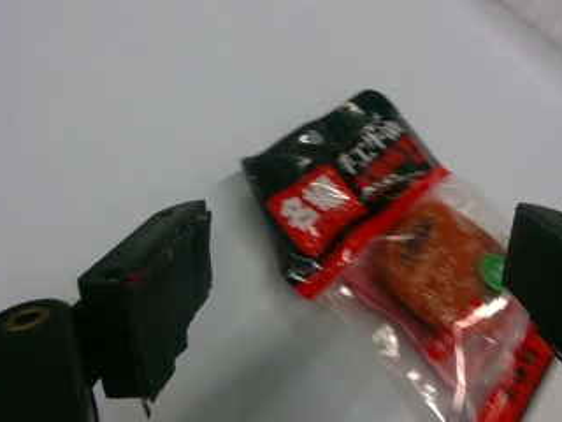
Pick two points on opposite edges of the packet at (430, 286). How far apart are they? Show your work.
Physical size ≈ 14.9 cm
Edges: (284, 137), (533, 391)
Apparent size = √((533 − 284)² + (391 − 137)²) = 356 px
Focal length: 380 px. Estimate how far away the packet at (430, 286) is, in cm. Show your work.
Distance = focal length × physical size / apparent size = 380 × 14.9 / 356 = 15.9 cm
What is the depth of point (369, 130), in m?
0.197
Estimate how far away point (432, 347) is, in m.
0.150
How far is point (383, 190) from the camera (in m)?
0.181
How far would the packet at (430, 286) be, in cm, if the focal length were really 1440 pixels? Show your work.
Distance = focal length × physical size / apparent size = 1440 × 14.9 / 356 = 60.3 cm
